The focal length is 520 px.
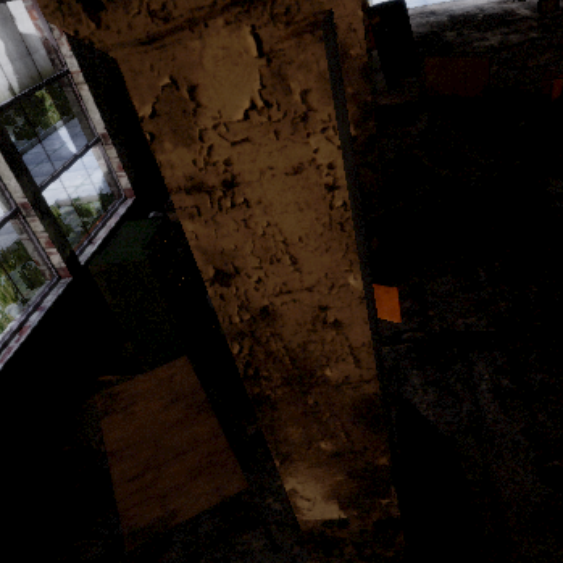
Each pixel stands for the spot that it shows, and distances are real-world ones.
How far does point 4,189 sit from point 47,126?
1317cm

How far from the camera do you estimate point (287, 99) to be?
148 cm

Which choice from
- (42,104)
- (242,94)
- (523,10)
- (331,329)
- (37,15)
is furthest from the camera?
(42,104)

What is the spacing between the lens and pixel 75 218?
34.3 ft

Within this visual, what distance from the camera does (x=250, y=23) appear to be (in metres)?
1.39

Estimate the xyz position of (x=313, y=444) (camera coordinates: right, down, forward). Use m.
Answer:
(0.15, 0.75, 2.28)

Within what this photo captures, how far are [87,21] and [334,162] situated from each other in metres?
0.71

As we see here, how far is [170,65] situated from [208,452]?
8.86ft

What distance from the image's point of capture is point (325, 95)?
57.5 inches

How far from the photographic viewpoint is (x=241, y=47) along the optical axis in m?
1.43

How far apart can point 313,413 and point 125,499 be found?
1872 mm

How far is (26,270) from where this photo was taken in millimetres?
8180

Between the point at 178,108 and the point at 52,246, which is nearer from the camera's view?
the point at 178,108

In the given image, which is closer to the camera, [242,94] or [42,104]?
[242,94]

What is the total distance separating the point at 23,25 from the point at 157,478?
23842 mm

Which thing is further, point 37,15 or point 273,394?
point 37,15

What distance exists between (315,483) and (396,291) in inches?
123

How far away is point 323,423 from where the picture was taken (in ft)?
7.19

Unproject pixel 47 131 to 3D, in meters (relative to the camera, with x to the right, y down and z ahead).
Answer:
(-6.58, -4.19, 16.40)

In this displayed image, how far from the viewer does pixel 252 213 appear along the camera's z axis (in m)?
1.68

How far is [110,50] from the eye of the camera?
4.87ft

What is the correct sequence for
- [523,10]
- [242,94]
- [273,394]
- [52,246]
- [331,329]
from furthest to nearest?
1. [523,10]
2. [52,246]
3. [273,394]
4. [331,329]
5. [242,94]

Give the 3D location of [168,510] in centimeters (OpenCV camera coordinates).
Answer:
(-69, 145, 321)
